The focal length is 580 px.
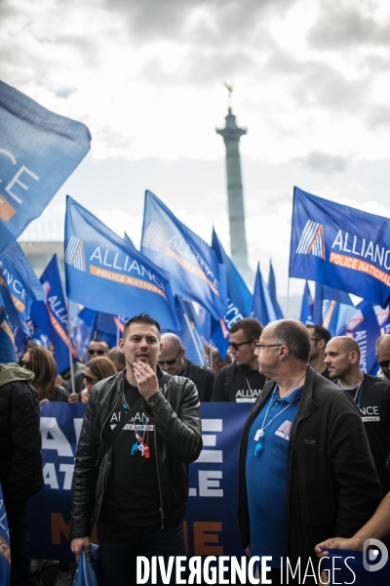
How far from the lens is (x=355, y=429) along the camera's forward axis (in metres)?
2.96

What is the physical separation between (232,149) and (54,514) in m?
55.6

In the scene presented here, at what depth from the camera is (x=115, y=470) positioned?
338cm

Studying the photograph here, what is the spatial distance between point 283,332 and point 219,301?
5.76m

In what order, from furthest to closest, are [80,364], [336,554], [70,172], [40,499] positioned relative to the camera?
[80,364] > [40,499] > [70,172] > [336,554]

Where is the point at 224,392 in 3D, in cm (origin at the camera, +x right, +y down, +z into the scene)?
(30, 99, 584)

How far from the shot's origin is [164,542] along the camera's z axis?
131 inches

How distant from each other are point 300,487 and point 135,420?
102 centimetres

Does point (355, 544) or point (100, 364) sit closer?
point (355, 544)

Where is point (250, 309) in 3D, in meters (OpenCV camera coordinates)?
(1.07, 0.31, 11.27)

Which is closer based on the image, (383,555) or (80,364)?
(383,555)

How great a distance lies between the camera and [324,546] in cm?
269

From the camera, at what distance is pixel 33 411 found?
12.7 ft

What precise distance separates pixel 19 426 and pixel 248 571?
66.3 inches

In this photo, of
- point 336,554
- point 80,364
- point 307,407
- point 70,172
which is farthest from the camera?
point 80,364

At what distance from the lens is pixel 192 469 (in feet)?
16.4

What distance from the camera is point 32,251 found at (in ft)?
238

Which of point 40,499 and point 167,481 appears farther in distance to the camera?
point 40,499

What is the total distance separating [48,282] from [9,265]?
316 centimetres

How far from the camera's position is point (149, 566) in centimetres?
335

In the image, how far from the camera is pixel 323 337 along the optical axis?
6.70m

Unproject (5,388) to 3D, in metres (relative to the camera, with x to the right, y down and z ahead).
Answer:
(-1.24, 0.62, 3.82)

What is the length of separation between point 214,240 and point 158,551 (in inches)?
312
